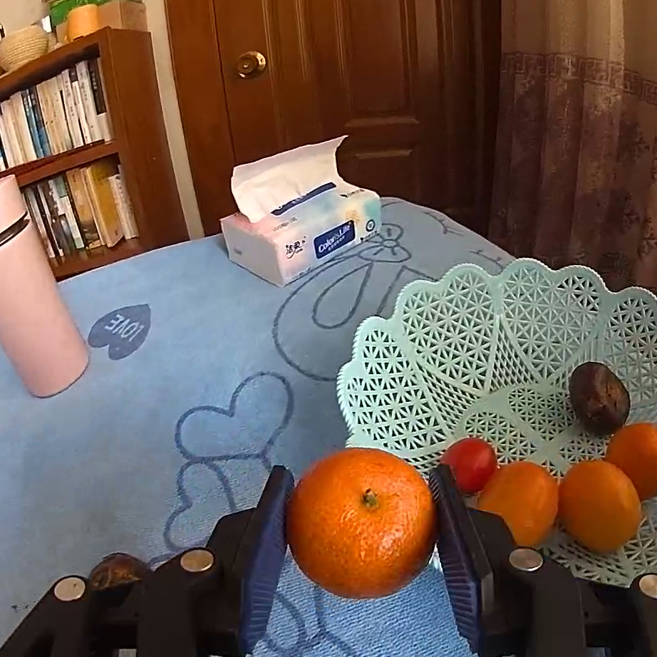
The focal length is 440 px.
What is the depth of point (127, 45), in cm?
66.5
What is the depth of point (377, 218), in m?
0.409
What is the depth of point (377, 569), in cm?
9.2
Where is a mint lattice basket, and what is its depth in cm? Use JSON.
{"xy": [473, 353], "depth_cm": 26.2}
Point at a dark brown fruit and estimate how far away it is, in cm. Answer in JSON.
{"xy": [600, 400], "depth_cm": 20.8}
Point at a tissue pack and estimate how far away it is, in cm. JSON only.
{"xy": [315, 227], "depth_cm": 36.0}
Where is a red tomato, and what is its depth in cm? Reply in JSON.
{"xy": [469, 459], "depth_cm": 19.7}
